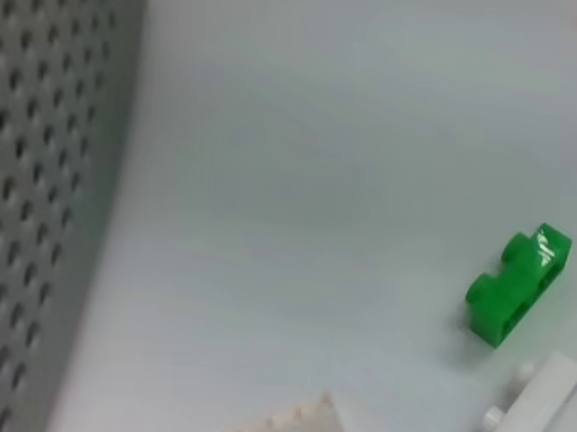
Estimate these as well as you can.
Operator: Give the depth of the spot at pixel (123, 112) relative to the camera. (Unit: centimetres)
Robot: 28.4cm
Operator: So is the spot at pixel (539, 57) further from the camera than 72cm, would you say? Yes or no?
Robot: no
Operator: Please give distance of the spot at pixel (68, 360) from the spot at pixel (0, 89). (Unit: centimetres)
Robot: 8.5cm
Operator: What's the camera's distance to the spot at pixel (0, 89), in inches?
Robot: 8.1in
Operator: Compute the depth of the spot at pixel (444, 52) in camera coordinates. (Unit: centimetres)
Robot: 30.2cm
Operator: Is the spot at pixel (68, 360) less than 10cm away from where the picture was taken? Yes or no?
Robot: no
